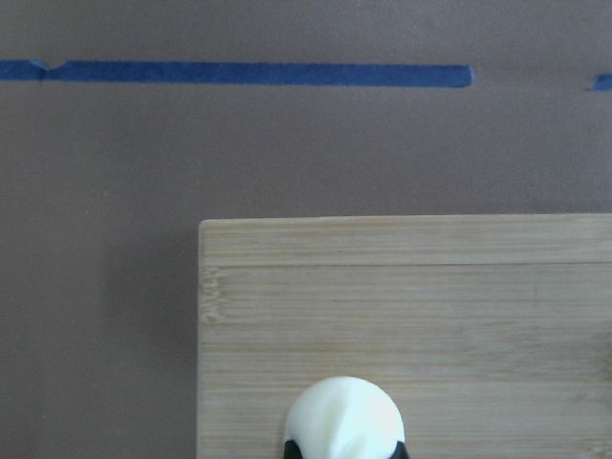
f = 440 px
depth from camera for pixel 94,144 approx. 0.20 m
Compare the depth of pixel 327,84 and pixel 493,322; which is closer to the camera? pixel 493,322
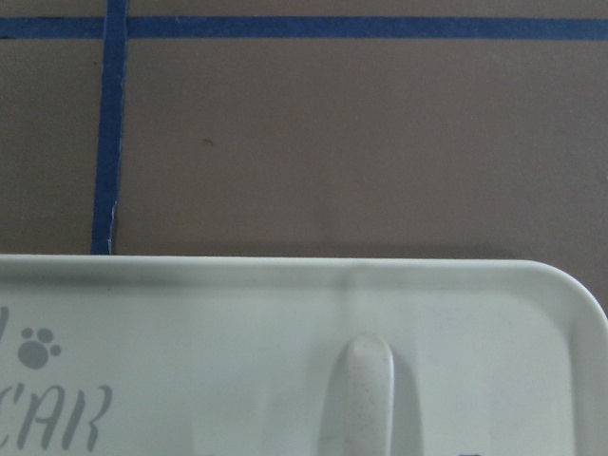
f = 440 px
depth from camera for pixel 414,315 approx. 0.17 m
